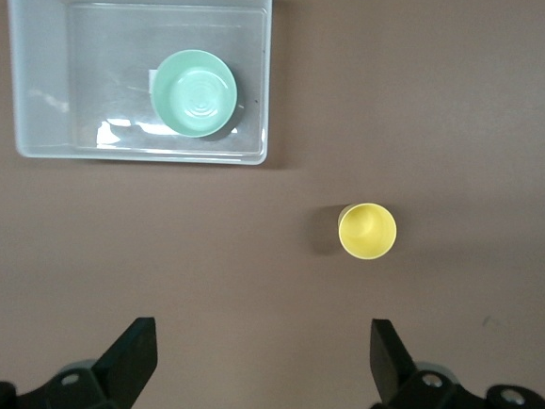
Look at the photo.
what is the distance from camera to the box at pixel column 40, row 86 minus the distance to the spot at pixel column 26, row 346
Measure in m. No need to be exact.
-0.11

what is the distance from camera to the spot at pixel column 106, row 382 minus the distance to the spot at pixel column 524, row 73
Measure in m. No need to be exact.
-0.42

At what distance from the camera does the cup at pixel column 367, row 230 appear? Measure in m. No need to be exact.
0.54

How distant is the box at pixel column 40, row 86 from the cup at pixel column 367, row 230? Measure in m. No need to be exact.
0.50

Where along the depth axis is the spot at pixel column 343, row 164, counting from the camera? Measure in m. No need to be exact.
0.56

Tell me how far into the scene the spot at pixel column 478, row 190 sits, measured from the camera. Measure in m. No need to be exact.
0.56

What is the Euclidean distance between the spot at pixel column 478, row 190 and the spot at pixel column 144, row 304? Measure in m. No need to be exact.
0.56

